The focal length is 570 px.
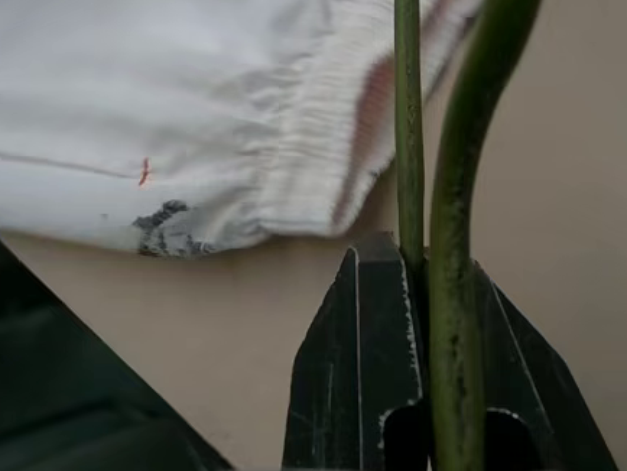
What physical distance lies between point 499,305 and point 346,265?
21mm

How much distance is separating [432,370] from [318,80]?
0.141 meters

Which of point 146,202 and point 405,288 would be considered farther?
point 146,202

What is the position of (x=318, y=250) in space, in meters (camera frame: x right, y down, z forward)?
(0.002, 0.005, 0.189)

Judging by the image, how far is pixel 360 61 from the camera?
0.601 feet

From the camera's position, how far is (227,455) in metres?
0.180

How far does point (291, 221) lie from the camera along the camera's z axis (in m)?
0.167

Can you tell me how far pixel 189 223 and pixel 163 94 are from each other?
59mm

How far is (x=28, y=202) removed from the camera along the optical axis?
0.204 meters

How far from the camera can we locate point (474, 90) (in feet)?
0.196

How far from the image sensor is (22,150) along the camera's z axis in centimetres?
21.6

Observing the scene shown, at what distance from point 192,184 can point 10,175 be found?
80 mm

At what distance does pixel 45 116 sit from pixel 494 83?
0.202m

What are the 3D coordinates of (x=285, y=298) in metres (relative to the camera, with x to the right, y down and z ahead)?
(-0.008, 0.020, 0.186)

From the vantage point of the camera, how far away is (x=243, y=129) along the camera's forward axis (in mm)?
187

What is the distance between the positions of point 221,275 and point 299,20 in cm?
9.5

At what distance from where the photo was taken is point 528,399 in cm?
6.0

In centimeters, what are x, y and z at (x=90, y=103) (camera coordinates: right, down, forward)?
(-8.2, -4.9, 21.6)

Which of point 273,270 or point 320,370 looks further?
point 273,270

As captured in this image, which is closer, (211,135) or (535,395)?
(535,395)

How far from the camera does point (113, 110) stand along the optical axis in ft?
0.693
